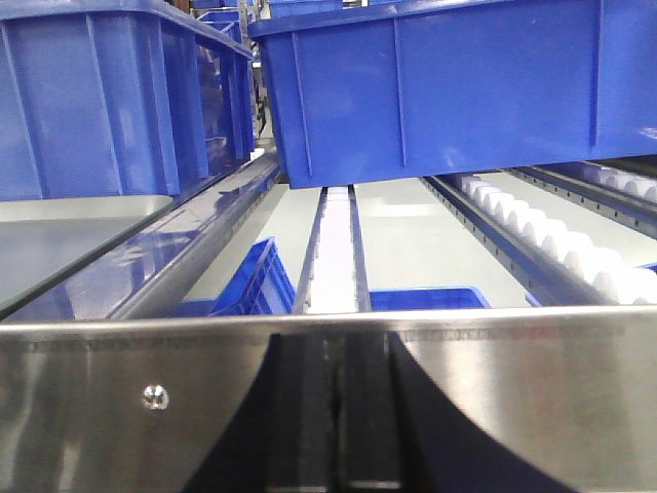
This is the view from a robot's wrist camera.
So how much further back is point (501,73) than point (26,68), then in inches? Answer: 4.5 inches more distance.
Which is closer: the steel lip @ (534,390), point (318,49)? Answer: That would be the steel lip @ (534,390).
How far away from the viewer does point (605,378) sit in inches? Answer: 6.3 inches.
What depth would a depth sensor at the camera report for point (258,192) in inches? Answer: Roughly 21.0 inches from the viewpoint.
